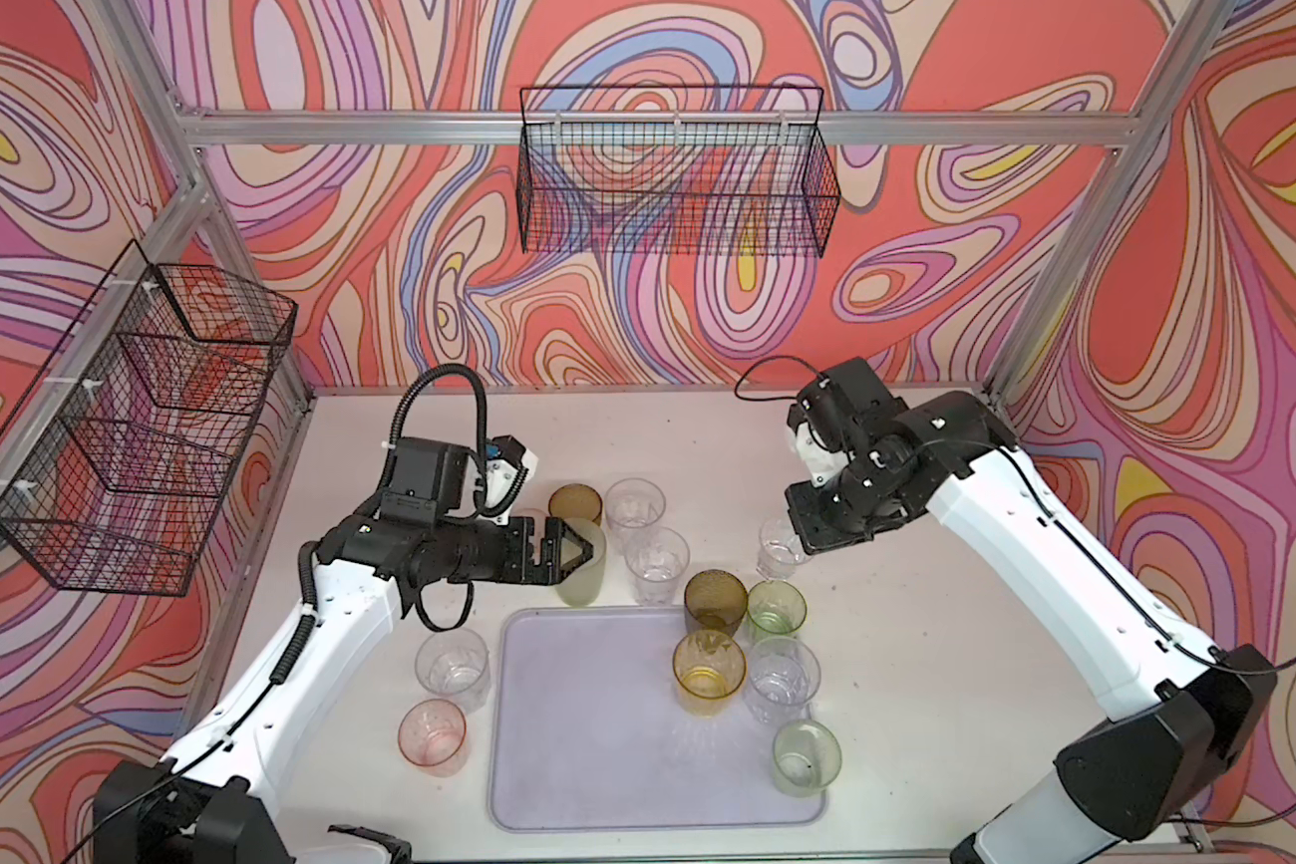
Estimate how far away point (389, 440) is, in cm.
63.6
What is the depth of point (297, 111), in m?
0.910
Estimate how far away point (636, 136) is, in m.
0.901
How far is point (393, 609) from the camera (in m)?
0.552
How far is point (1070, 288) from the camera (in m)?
1.082
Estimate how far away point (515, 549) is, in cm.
70.4
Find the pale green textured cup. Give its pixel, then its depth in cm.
(807, 753), 84.7 cm
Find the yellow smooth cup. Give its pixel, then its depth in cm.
(708, 667), 91.6 cm
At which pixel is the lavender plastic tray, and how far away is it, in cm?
(592, 728), 87.0 cm
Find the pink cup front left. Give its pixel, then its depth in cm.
(433, 734), 86.0 cm
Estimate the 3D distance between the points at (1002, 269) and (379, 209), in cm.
91.6
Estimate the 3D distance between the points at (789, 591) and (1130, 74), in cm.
74.6
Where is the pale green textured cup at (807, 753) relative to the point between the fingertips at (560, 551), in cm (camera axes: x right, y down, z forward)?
28.2, 24.0, 4.3
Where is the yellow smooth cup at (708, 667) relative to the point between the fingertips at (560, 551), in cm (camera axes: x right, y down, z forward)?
17.6, 15.9, 11.2
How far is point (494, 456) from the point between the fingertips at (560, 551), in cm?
13.8
